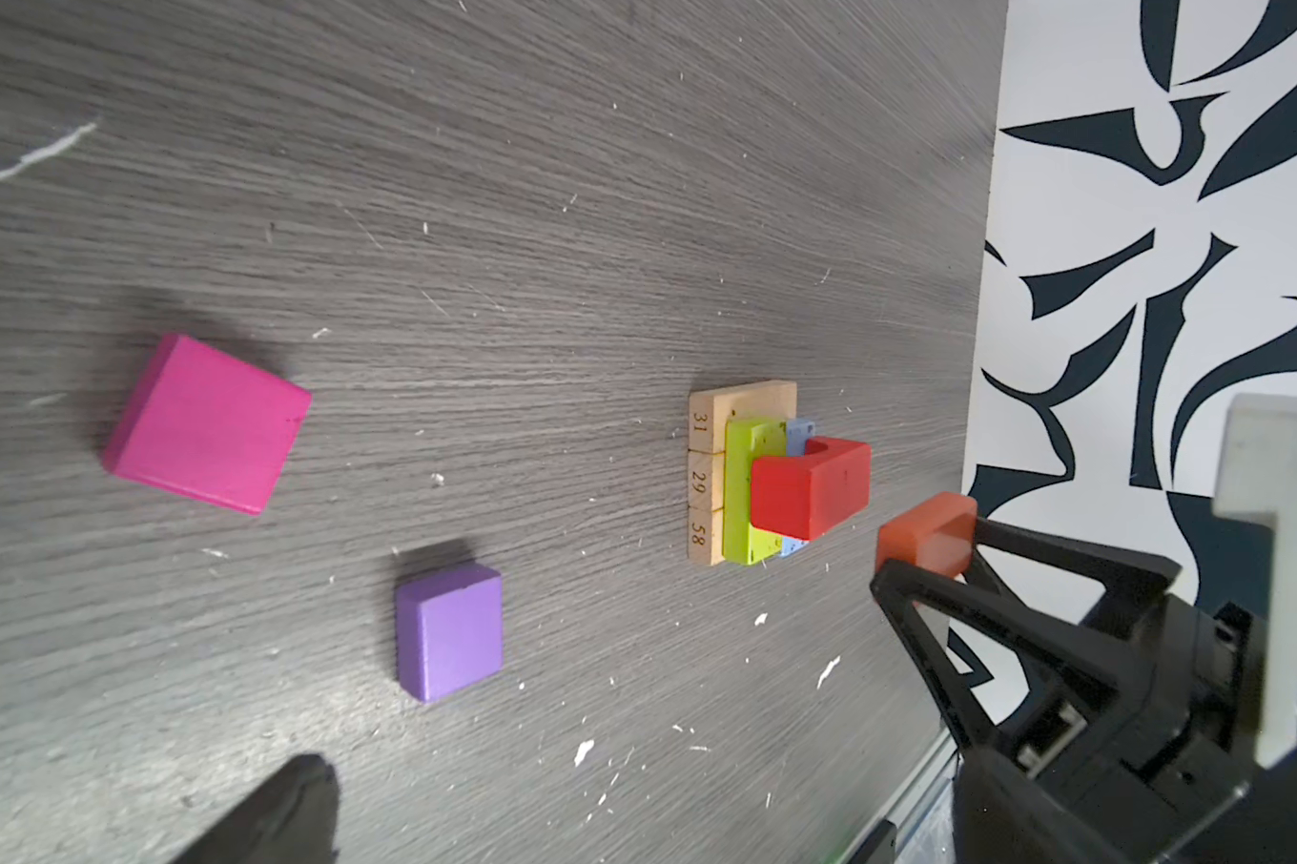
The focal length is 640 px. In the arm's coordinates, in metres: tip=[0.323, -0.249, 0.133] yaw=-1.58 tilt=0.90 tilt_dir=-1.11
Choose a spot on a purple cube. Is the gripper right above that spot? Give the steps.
Purple cube: at (448, 630)
Going straight down, the gripper lands at: (302, 601)
Error right in the image ≈ 0.035 m
Error up in the image ≈ -0.015 m
Image right, in the arm's axes = (cos(yaw), sin(yaw)) = (cos(-1.58), sin(-1.58)) = (-0.009, -1.000)
Image up, in the arm's axes = (-sin(yaw), cos(yaw)) = (1.000, -0.009)
Move = error right × image right + error up × image up = 0.035 × (-0.009, -1.000) + (-0.015) × (1.000, -0.009) = (-0.015, -0.035) m
New position = tip + move = (0.323, -0.249) + (-0.015, -0.035) = (0.308, -0.284) m
Distance to move = √((-0.015)² + (-0.035)²) = 0.038 m
Lined up (within 0.02 m)? 0.038 ≥ 0.02, so no
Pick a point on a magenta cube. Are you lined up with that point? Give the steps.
Magenta cube: at (205, 425)
Going straight down, the gripper lands at: (302, 601)
Error right in the image ≈ -0.023 m
Error up in the image ≈ 0.047 m
Image right, in the arm's axes = (cos(yaw), sin(yaw)) = (cos(-1.58), sin(-1.58)) = (-0.009, -1.000)
Image up, in the arm's axes = (-sin(yaw), cos(yaw)) = (1.000, -0.009)
Move = error right × image right + error up × image up = -0.023 × (-0.009, -1.000) + 0.047 × (1.000, -0.009) = (0.047, 0.023) m
New position = tip + move = (0.323, -0.249) + (0.047, 0.023) = (0.370, -0.226) m
Distance to move = √(0.047² + 0.023²) = 0.052 m
Lined up (within 0.02 m)? 0.052 ≥ 0.02, so no
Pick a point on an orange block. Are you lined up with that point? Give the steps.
Orange block: at (925, 537)
Going straight down, the gripper lands at: (302, 601)
Error right in the image ≈ 0.173 m
Error up in the image ≈ 0.000 m
Image right, in the arm's axes = (cos(yaw), sin(yaw)) = (cos(-1.58), sin(-1.58)) = (-0.009, -1.000)
Image up, in the arm's axes = (-sin(yaw), cos(yaw)) = (1.000, -0.009)
Move = error right × image right + error up × image up = 0.173 × (-0.009, -1.000) + 0.000 × (1.000, -0.009) = (-0.002, -0.173) m
New position = tip + move = (0.323, -0.249) + (-0.002, -0.173) = (0.321, -0.422) m
Distance to move = √((-0.002)² + (-0.173)²) = 0.173 m
Lined up (within 0.02 m)? 0.173 ≥ 0.02, so no
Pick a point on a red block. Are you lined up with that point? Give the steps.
Red block: at (808, 484)
Going straight down, the gripper lands at: (302, 601)
Error right in the image ≈ 0.173 m
Error up in the image ≈ 0.012 m
Image right, in the arm's axes = (cos(yaw), sin(yaw)) = (cos(-1.58), sin(-1.58)) = (-0.009, -1.000)
Image up, in the arm's axes = (-sin(yaw), cos(yaw)) = (1.000, -0.009)
Move = error right × image right + error up × image up = 0.173 × (-0.009, -1.000) + 0.012 × (1.000, -0.009) = (0.010, -0.173) m
New position = tip + move = (0.323, -0.249) + (0.010, -0.173) = (0.333, -0.422) m
Distance to move = √(0.010² + (-0.173)²) = 0.173 m
Lined up (within 0.02 m)? 0.173 ≥ 0.02, so no
